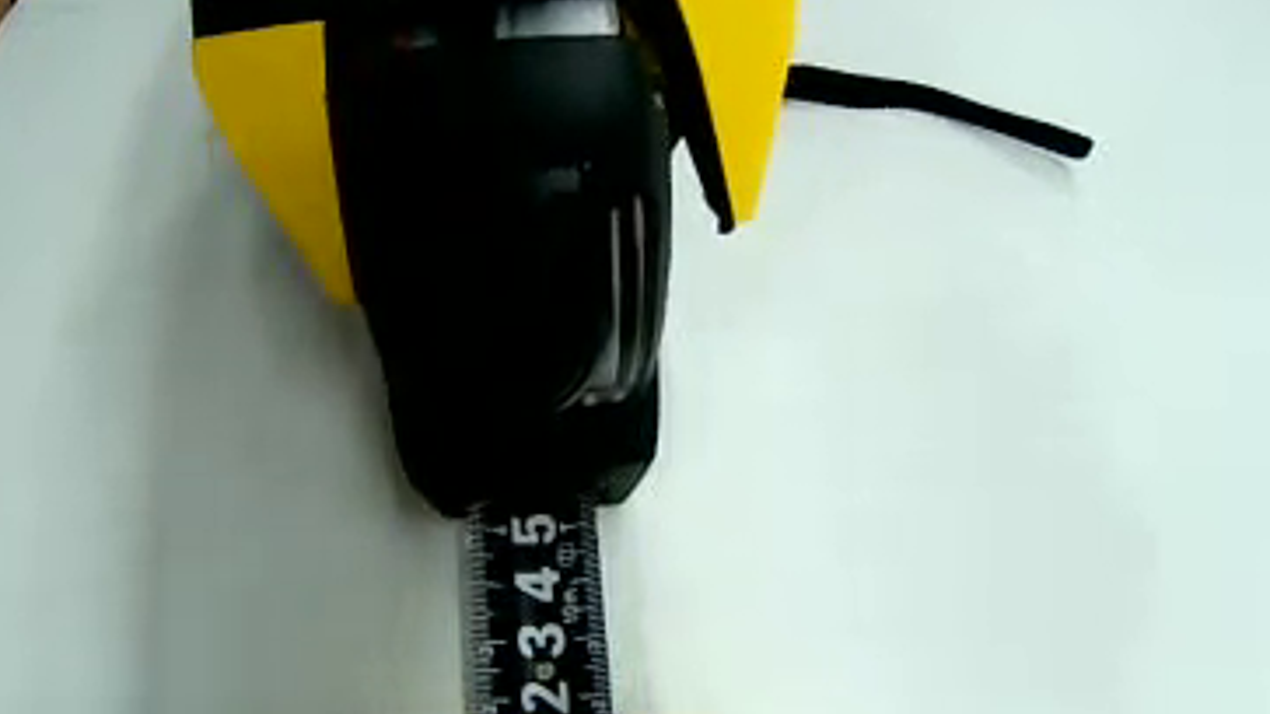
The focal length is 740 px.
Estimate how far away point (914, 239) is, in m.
0.166
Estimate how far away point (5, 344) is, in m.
0.167
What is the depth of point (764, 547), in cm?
13.6
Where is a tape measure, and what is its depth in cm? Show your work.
Position in the image: (537, 656)
Edges: (466, 669), (606, 659)
Apparent size = √((606 - 466)² + (669 - 659)²) = 140 px
Real size ≈ 2.3 cm
Depth = focal length · real size / apparent size = 740 · 2.3 / 140 = 12.2 cm
